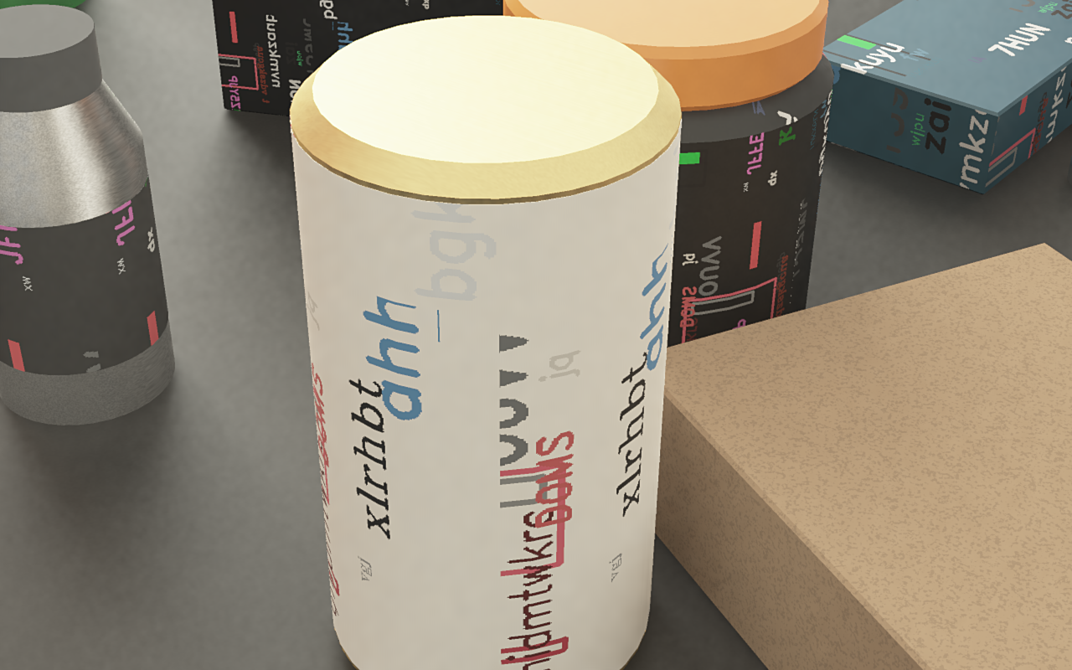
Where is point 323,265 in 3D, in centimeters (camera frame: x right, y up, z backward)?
(-3.5, 1.1, -26.4)

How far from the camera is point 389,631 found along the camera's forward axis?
30.0 cm

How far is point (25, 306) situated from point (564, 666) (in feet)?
0.52

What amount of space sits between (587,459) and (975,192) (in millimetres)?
258

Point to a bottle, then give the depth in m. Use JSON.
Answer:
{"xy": [74, 232], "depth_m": 0.361}

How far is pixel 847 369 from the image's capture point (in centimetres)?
34.1

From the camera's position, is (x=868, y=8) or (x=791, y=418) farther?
(x=868, y=8)

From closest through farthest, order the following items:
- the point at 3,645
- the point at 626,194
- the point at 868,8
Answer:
1. the point at 626,194
2. the point at 3,645
3. the point at 868,8

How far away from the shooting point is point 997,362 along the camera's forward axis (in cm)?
34.4

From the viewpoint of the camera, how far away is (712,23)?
13.63 inches

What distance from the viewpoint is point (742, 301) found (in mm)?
370

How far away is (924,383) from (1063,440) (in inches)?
1.22

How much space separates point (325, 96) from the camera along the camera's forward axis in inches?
10.32

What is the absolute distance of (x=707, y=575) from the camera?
0.34m

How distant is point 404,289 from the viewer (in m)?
0.25

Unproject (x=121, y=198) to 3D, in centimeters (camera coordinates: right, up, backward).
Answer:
(-9.5, 3.1, -36.6)

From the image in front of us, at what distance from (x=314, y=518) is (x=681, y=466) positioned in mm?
86

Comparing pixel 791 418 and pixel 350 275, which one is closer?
pixel 350 275
